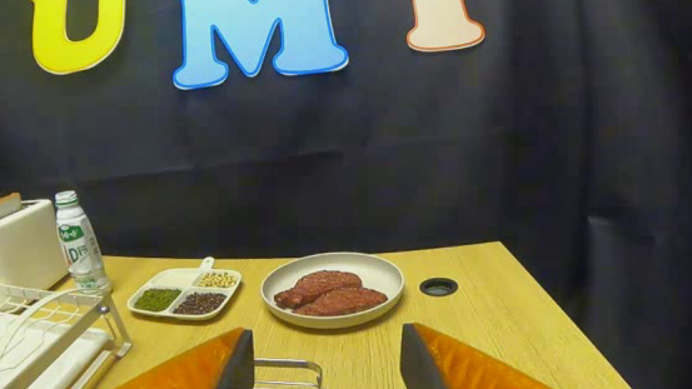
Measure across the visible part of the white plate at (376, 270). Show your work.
True size ≈ 19.7 cm
Edge pixels: (262, 290), (402, 290)
Apparent size = 402 − 262 = 140 px
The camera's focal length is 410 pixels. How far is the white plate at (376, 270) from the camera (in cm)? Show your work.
Distance = focal length × true size / apparent size = 410 × 19.7 / 140 = 57.7 cm
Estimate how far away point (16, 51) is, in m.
0.73
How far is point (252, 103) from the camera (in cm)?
78.0
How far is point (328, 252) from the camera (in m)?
0.83
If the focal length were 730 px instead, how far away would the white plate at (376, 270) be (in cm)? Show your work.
Distance = focal length × true size / apparent size = 730 × 19.7 / 140 = 102.7 cm
